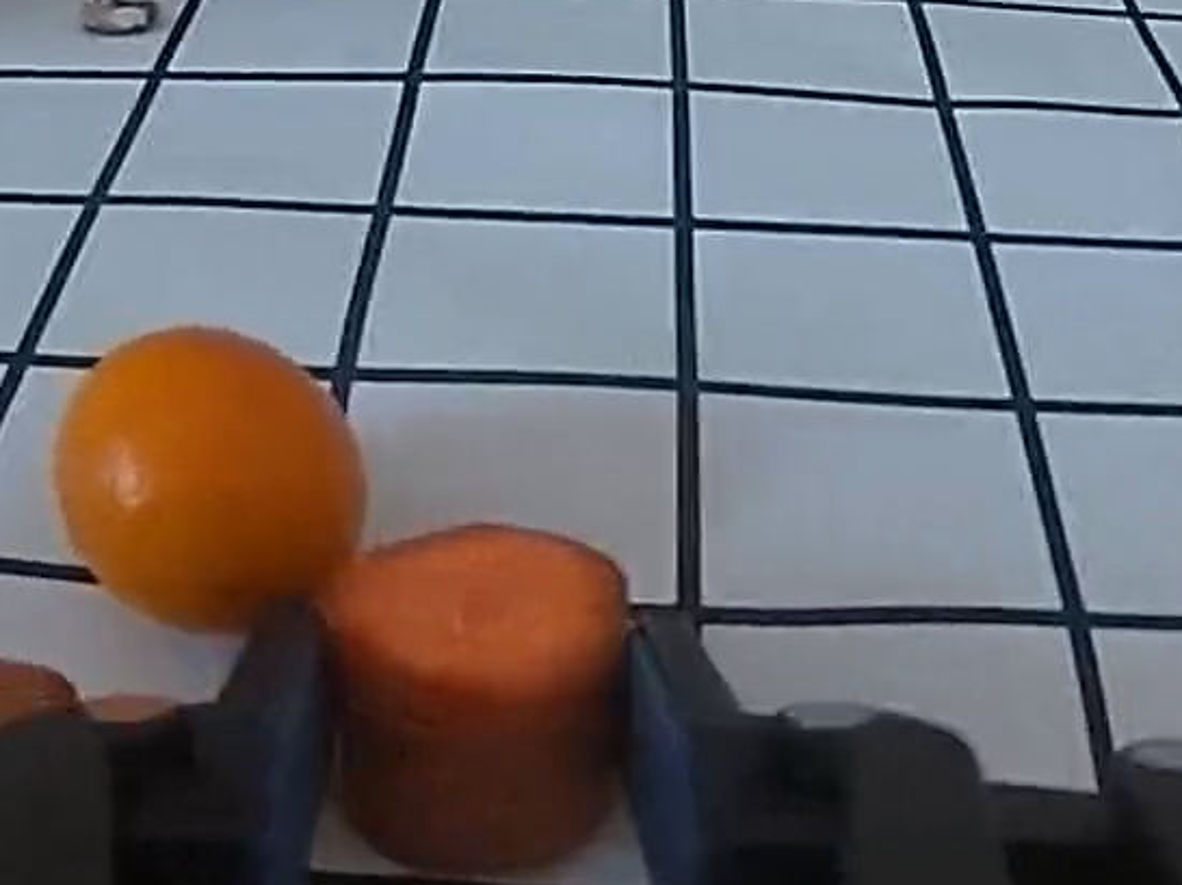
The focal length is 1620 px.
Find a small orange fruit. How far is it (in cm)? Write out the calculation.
Position in the image: (211, 479)
Opposite edges: (72, 538), (337, 411)
Size in the image = √((337 - 72)² + (538 - 411)²) = 294 px
True size ≈ 3.3 cm
Distance = focal length × true size / size in the image = 1620 × 3.3 / 294 = 18.2 cm
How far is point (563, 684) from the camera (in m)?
0.135
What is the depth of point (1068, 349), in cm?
22.9
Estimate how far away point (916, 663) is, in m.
0.183
